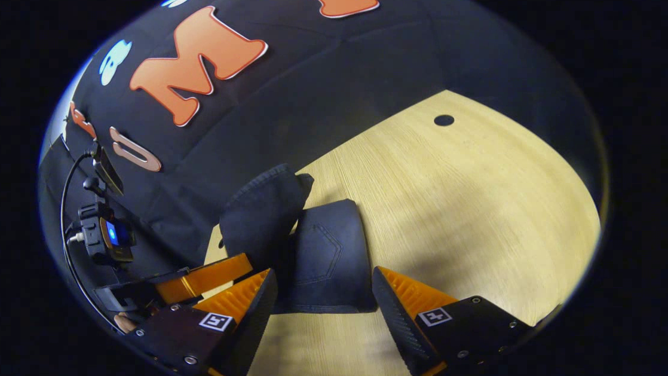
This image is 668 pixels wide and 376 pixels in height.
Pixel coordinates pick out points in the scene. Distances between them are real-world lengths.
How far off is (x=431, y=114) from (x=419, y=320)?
51.9 centimetres

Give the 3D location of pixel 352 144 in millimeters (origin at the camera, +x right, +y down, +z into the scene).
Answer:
(54, -141, 543)

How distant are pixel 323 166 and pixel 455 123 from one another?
39.1 cm

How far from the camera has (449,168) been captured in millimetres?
317

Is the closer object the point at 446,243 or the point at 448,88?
the point at 446,243

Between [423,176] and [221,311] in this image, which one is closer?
[221,311]

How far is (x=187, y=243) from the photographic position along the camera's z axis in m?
0.780

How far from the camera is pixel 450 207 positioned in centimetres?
27.0

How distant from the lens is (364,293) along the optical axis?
8.94 inches

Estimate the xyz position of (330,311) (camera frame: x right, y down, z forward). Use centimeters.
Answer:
(0.0, 21.6, 23.9)

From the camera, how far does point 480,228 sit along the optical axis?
216 mm

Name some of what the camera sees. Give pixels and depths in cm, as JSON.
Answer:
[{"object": "table", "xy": [472, 211], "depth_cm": 24.0}, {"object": "jeans", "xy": [331, 253], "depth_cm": 28.8}]

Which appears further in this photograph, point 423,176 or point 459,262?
point 423,176

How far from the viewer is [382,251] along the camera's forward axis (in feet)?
0.954

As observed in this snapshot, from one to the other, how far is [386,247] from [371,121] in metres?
0.397

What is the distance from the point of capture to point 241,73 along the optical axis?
1.128 feet

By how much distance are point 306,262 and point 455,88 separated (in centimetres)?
66.8

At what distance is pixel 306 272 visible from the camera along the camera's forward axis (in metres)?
0.290
